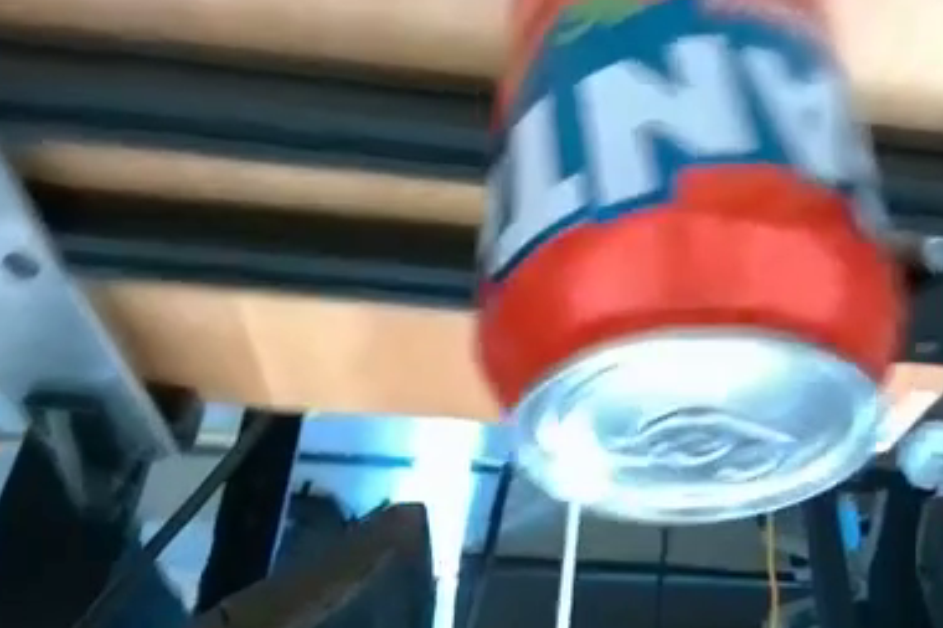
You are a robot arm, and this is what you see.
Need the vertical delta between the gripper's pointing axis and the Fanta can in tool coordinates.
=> 0.037 m up
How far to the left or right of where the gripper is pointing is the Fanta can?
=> 0.003 m to the right
